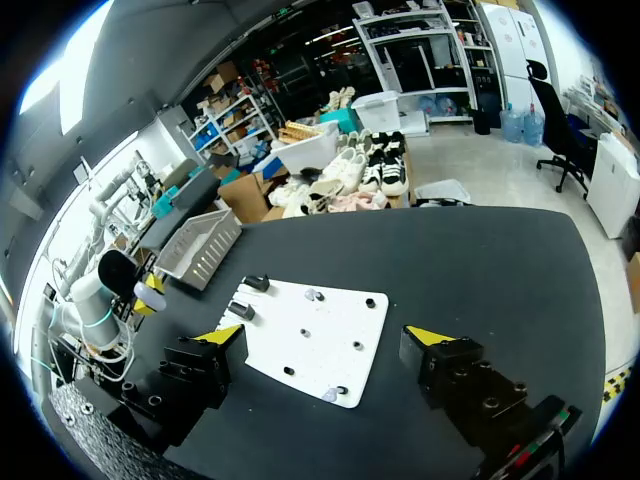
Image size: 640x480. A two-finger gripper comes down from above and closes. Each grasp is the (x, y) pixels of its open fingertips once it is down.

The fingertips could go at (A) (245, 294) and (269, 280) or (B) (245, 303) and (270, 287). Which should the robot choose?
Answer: A

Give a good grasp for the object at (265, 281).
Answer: [[259, 302], [267, 271]]

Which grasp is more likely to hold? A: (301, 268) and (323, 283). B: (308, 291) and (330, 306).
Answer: B

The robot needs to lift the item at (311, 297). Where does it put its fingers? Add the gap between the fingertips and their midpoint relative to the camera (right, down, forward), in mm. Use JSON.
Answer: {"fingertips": [[304, 315], [330, 283]], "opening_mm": 63, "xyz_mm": [-10, 72, 307]}

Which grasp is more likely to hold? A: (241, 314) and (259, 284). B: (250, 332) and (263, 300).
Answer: B

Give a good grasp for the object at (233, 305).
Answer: [[239, 326], [249, 300]]

